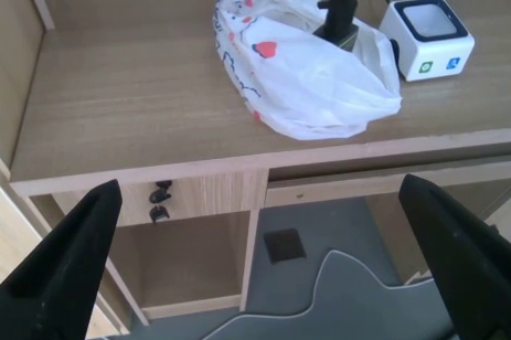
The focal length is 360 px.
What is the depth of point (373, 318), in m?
1.029
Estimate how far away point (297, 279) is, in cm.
109.2
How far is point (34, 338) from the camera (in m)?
0.074
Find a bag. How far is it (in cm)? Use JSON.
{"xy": [315, 66], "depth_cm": 40.4}
